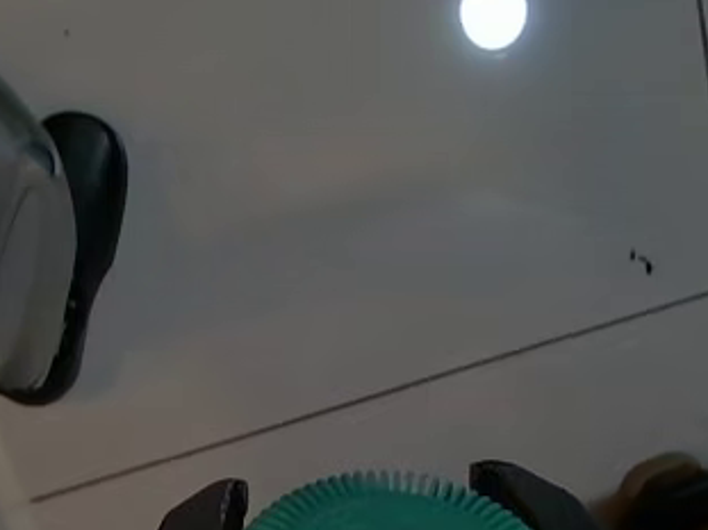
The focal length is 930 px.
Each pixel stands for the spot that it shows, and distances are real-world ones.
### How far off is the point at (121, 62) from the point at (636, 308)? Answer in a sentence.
A straight line from the point at (636, 308) to the point at (121, 62) would be 41.5 cm long.

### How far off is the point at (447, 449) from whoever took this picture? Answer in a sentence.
From the lens, the point at (447, 449) is about 70.0 cm away.

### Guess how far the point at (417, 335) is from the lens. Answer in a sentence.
The camera is separated from the point at (417, 335) by 68.2 cm.

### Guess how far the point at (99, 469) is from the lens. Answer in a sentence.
The estimated depth of the point at (99, 469) from the camera is 66.1 cm.

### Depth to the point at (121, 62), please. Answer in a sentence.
The point at (121, 62) appears at a camera distance of 61.7 cm.

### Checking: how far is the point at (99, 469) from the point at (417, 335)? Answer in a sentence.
Taking depth into account, the point at (99, 469) and the point at (417, 335) are 25.7 cm apart.

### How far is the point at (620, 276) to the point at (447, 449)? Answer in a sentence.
The direct distance between the point at (620, 276) and the point at (447, 449) works out to 18.3 cm.

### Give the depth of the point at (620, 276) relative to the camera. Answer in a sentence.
Measured from the camera, the point at (620, 276) is 70.2 cm away.

